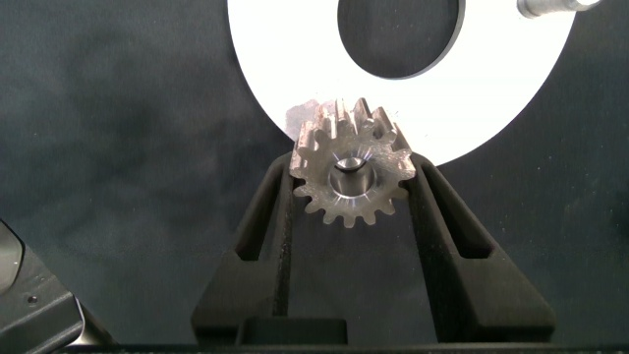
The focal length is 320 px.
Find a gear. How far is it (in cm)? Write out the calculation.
Location: (350, 161)
Endpoints: (291, 174), (411, 151)
Apparent span = sqrt((411 - 291)**2 + (174 - 151)**2) = 122 px
True span ~ 4.0 cm
Depth = focal length * true span / apparent span = 320 * 4.0 / 122 = 10.5 cm
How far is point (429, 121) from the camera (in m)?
0.142
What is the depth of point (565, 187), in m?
0.162
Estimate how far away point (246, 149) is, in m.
0.158
